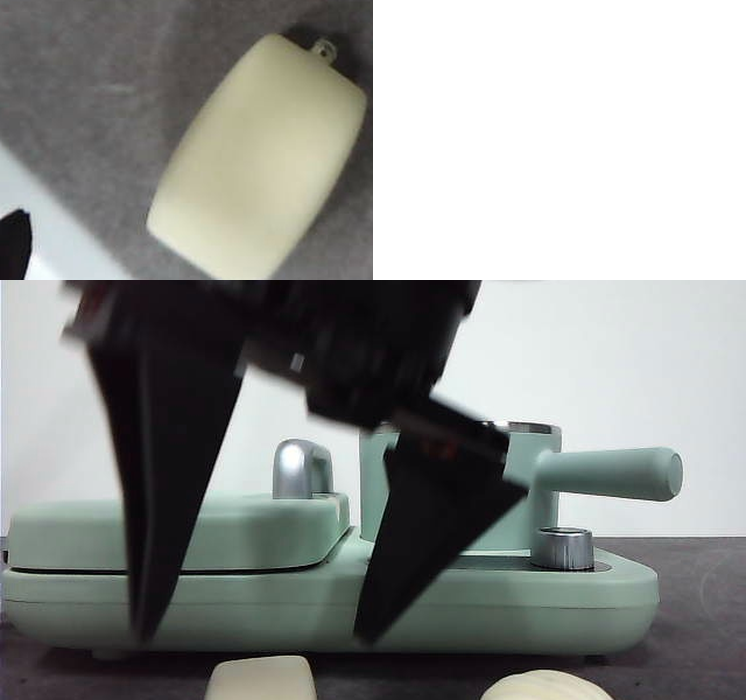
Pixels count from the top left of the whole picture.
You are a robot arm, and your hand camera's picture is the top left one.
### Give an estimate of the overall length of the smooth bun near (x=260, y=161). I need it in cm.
6.9 centimetres.

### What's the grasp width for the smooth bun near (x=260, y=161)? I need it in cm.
3.9 centimetres.

